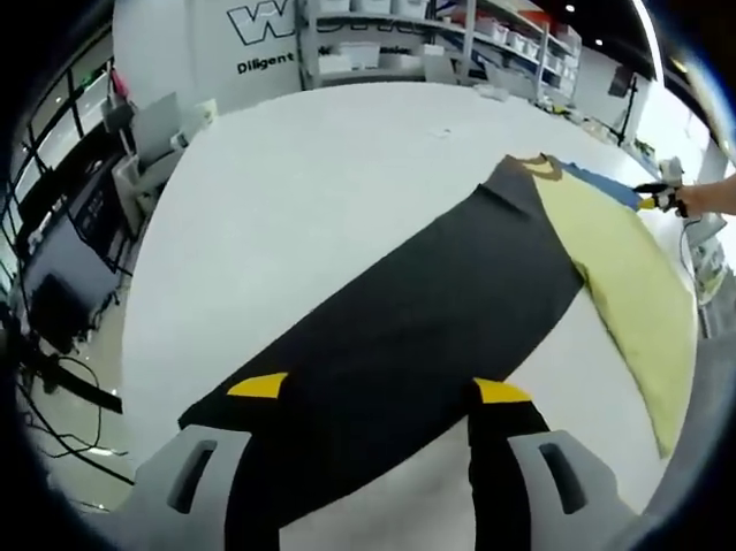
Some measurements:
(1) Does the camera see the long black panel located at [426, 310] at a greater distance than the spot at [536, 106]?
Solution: no
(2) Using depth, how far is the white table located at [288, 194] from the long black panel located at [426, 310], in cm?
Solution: 18.1 cm
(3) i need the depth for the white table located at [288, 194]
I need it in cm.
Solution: 23.6 cm
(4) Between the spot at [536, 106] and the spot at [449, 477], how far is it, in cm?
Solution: 149.7 cm
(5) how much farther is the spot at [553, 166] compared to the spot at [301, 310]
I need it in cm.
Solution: 14.5 cm
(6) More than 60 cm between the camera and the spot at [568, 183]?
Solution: no
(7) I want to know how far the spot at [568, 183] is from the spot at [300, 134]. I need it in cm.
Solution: 45.1 cm
